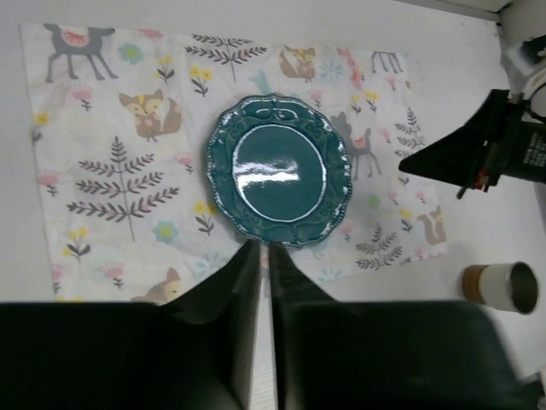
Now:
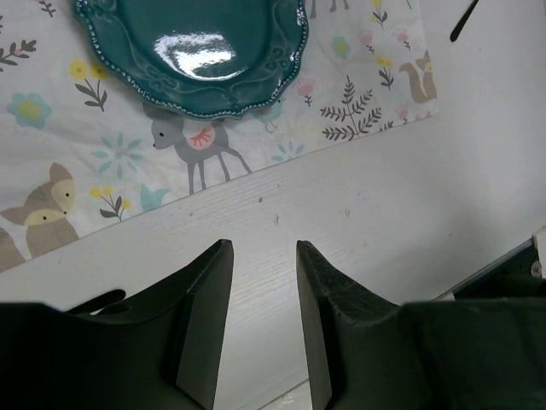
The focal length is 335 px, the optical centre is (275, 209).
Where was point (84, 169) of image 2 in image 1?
[188, 274]
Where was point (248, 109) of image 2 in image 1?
[305, 243]
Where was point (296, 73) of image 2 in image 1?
[341, 219]
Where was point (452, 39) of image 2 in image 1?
[458, 197]
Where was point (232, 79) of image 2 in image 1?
[296, 221]
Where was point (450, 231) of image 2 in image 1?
hidden
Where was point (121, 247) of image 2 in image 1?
hidden
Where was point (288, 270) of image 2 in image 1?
hidden
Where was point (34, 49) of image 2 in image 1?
[176, 193]
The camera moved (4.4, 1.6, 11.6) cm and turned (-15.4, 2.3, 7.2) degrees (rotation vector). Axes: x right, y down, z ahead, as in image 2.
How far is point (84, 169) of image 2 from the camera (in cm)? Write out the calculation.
In image 1: (188, 274)
Lens distortion: small
With the camera's turn undone = (188, 274) rotated by (15.4, -2.3, -7.2) degrees = (178, 195)
Disparity in x = 178 - 84 = 94 px
Pixels from centre = 178 - 275 = -97 px
Depth = (focal length * move right - pixels from centre * move ahead) / disparity = (335 * 4.4 - (-97) * 11.6) / 94 = (1474 - (-1125.2)) / 94 = 2599.2 / 94 = 27.7 cm
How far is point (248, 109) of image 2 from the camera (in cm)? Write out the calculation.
In image 1: (305, 243)
Lens distortion: small
With the camera's turn undone = (305, 243) rotated by (15.4, -2.3, -7.2) degrees = (290, 149)
Disparity in x = 290 - 248 = 42 px
Pixels from centre = 290 - 275 = 15 px
Depth = (focal length * move right - pixels from centre * move ahead) / disparity = (335 * 4.4 - 15 * 11.6) / 42 = (1474 - 174) / 42 = 1300 / 42 = 31.0 cm
